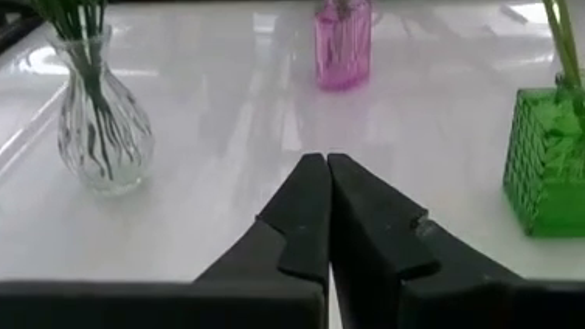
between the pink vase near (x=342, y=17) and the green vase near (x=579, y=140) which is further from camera the pink vase
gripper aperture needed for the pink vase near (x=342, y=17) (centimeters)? 5.0 centimeters
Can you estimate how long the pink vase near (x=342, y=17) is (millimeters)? 78 millimeters
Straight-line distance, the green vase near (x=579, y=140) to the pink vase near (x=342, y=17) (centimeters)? 22.9 centimeters
